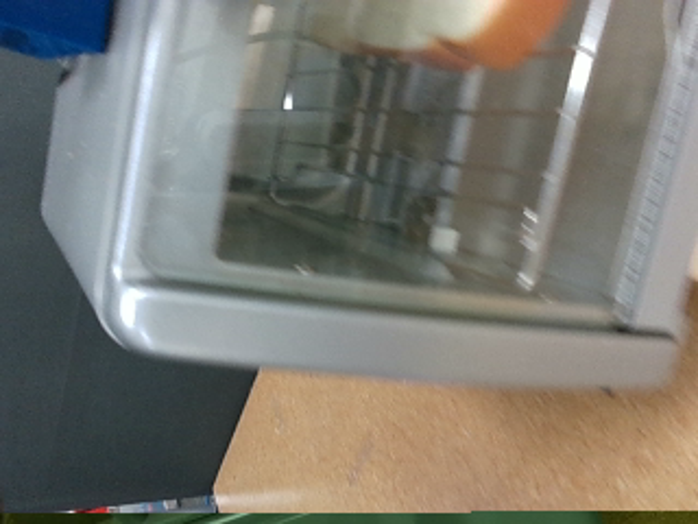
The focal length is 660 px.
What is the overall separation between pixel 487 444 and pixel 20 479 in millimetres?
484

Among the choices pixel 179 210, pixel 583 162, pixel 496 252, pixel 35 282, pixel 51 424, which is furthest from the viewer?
pixel 51 424

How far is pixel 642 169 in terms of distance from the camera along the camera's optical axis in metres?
0.215

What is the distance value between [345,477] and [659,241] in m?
0.376

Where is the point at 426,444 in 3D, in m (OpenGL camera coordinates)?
(0.044, -0.123, -0.448)

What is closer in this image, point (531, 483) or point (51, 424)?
point (531, 483)

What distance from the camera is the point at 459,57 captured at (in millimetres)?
217

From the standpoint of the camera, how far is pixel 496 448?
0.391 m

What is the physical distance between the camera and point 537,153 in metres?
0.214

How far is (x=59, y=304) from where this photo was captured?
1.886 ft

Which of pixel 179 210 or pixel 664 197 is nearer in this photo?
pixel 179 210

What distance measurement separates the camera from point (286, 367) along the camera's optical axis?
0.174 metres

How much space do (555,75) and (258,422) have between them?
21.87 inches

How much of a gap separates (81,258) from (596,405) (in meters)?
0.251

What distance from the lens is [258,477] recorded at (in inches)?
26.49

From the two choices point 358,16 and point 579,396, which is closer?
point 358,16

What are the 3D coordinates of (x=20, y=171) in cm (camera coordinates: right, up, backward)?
(-25.6, 6.7, -50.6)

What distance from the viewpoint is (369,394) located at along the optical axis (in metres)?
0.512

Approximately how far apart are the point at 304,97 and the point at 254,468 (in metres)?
0.447

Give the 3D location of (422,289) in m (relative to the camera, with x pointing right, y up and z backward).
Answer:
(0.017, -0.008, -0.188)

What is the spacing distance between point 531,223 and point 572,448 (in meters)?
0.180

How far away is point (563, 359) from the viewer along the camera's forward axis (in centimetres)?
20.3

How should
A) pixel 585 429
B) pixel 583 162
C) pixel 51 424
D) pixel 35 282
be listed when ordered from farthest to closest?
1. pixel 51 424
2. pixel 35 282
3. pixel 585 429
4. pixel 583 162
